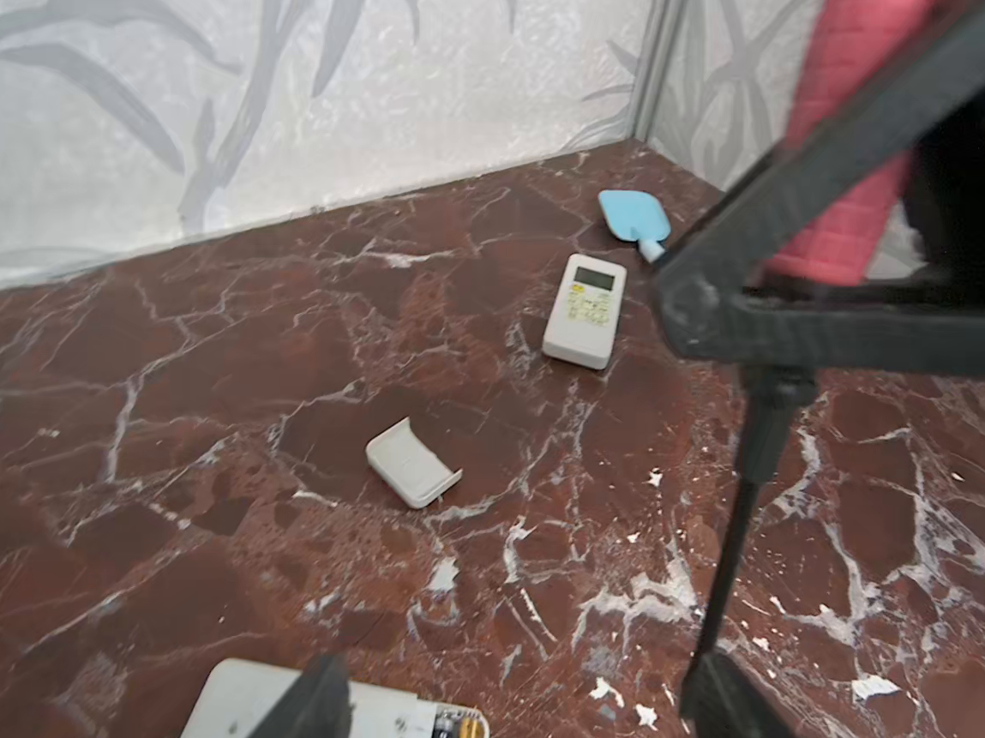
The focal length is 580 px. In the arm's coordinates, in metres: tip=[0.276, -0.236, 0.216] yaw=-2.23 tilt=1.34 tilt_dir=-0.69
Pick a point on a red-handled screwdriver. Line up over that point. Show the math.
Red-handled screwdriver: at (858, 40)
Going straight down, the gripper lands: below the image
Offset right in the image ≈ 0.045 m
Offset up in the image ≈ 0.065 m
Image right, in the arm's axes = (cos(yaw), sin(yaw)) = (cos(-2.23), sin(-2.23)) = (-0.612, -0.790)
Image up, in the arm's axes = (-sin(yaw), cos(yaw)) = (0.790, -0.612)
Move = offset right * image right + offset up * image up = 0.045 * (-0.612, -0.790) + 0.065 * (0.790, -0.612) = (0.024, -0.075) m
Goal = tip + move = (0.276, -0.236) + (0.024, -0.075) = (0.300, -0.311) m
Distance to move = sqrt(0.024^2 + (-0.075)^2) = 0.079 m
Lined up before moving (within 0.02 m)? 0.079 >= 0.02, so no
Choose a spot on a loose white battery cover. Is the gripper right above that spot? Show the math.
Loose white battery cover: at (411, 463)
Going straight down, the gripper lands: below the image
Offset right in the image ≈ -0.042 m
Offset up in the image ≈ 0.206 m
Image right, in the arm's axes = (cos(yaw), sin(yaw)) = (cos(-2.23), sin(-2.23)) = (-0.612, -0.790)
Image up, in the arm's axes = (-sin(yaw), cos(yaw)) = (0.790, -0.612)
Move = offset right * image right + offset up * image up = -0.042 * (-0.612, -0.790) + 0.206 * (0.790, -0.612) = (0.188, -0.093) m
Goal = tip + move = (0.276, -0.236) + (0.188, -0.093) = (0.464, -0.329) m
Distance to move = sqrt(0.188^2 + (-0.093)^2) = 0.210 m
Lined up (within 0.02 m)? 0.210 >= 0.02, so no
